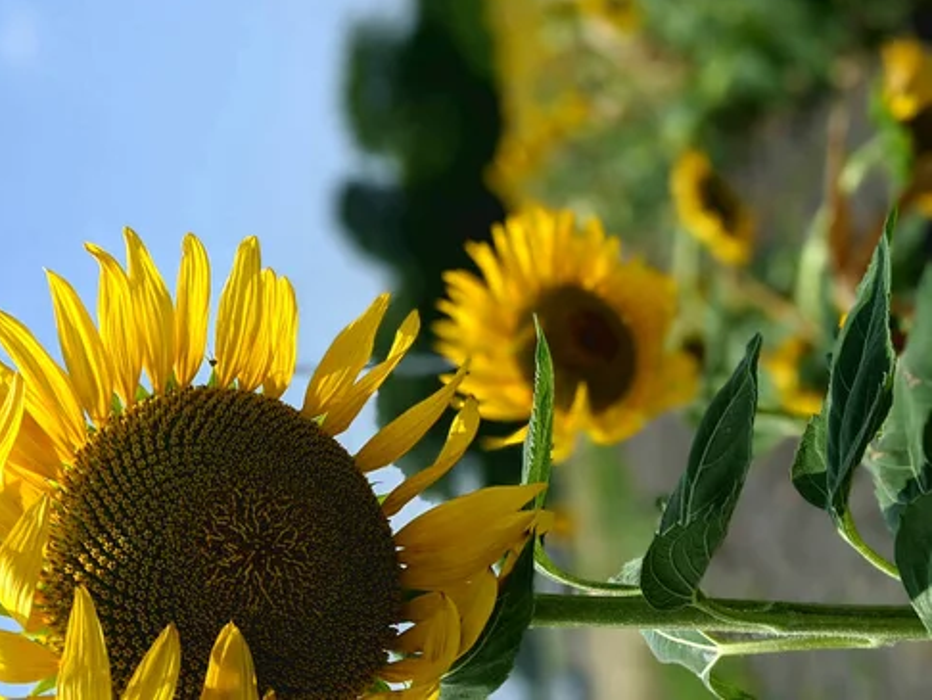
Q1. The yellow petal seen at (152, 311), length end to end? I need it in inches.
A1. 3.2 inches

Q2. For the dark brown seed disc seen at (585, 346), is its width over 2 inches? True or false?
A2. true

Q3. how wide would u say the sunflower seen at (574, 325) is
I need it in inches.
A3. 7.3 inches

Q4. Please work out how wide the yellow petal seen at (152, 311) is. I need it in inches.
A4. 0.7 inches

